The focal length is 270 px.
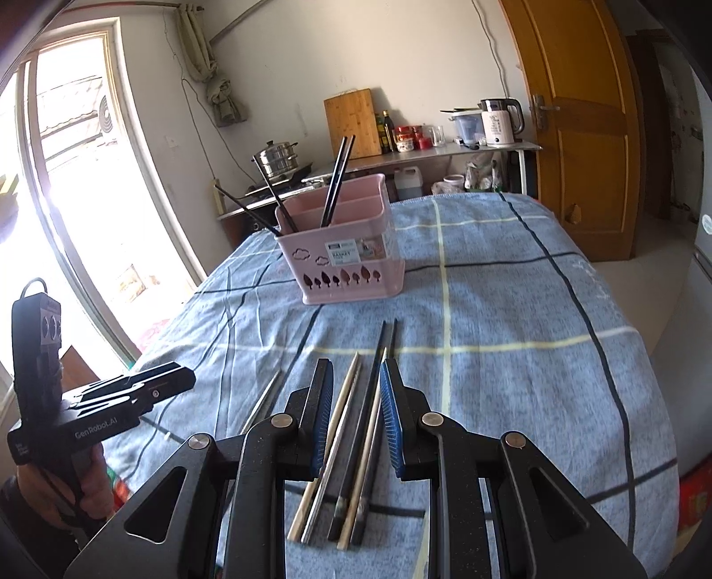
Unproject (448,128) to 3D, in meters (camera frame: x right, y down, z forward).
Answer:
(0.564, -1.021, 1.342)

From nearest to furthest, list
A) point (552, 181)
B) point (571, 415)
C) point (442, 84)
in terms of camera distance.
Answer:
point (571, 415) → point (552, 181) → point (442, 84)

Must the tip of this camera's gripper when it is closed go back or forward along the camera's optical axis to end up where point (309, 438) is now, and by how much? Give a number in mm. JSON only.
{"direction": "back", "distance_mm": 55}

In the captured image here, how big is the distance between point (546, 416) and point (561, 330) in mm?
102

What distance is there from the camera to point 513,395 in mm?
194

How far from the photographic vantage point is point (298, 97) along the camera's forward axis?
55.49 inches

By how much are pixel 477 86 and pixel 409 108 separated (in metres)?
0.457

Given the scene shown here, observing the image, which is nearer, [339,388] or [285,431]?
[285,431]

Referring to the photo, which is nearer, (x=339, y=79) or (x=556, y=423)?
(x=556, y=423)

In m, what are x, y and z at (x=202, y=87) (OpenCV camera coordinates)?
(-1.024, -1.425, 1.212)

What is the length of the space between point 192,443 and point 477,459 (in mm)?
85

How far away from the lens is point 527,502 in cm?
4.1

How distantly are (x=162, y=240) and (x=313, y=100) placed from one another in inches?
50.66

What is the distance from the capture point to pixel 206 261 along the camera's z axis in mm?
1483

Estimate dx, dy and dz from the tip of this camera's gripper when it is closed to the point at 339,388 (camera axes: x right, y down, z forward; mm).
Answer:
(-15, 51, 129)

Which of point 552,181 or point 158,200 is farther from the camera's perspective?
point 158,200

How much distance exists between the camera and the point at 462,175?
147.8 centimetres

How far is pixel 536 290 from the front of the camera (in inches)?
10.81

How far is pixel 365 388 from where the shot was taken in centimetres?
25.0

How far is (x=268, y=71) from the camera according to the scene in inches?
51.34

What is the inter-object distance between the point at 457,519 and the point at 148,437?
0.381m

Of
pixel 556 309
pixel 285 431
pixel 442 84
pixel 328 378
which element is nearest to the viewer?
pixel 285 431

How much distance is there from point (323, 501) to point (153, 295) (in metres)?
3.818

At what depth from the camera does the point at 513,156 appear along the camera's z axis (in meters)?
1.198

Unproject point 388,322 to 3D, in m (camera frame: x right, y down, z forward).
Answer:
(0.039, 0.027, 0.315)

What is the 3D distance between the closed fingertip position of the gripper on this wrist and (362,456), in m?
0.111

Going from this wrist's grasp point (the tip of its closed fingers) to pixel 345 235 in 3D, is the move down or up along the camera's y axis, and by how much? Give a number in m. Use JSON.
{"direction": "up", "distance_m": 0.111}
